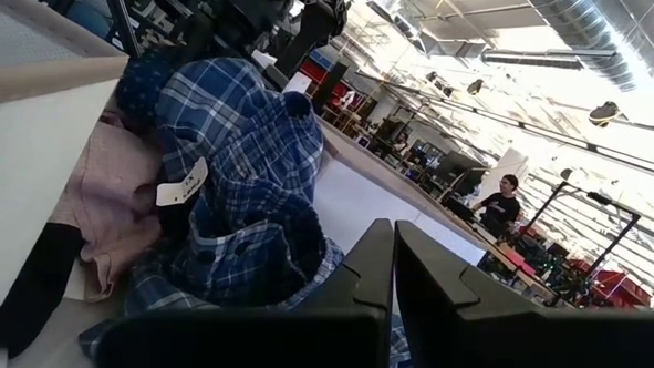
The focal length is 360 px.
Input: If the paper tag at <175, 193> were shoved to the right across the picture, would it head toward the middle or the edge?
Output: the middle
Input: For the paper tag at <175, 193> to come late in a sideways sweep across the picture, which side should the sweep start on, left or right?
Output: right
